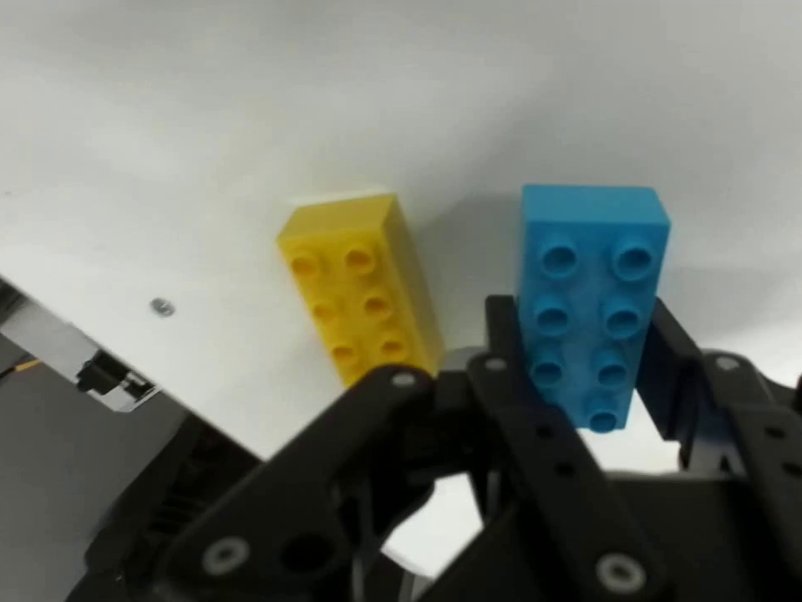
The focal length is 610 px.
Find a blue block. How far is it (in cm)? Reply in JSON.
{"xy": [593, 251], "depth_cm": 13.8}
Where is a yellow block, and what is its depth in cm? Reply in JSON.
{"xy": [360, 284], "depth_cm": 16.6}
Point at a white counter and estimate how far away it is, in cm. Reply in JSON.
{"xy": [134, 142], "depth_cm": 17.7}
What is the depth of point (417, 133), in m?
0.167
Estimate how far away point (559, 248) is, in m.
0.138
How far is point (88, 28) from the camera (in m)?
0.159
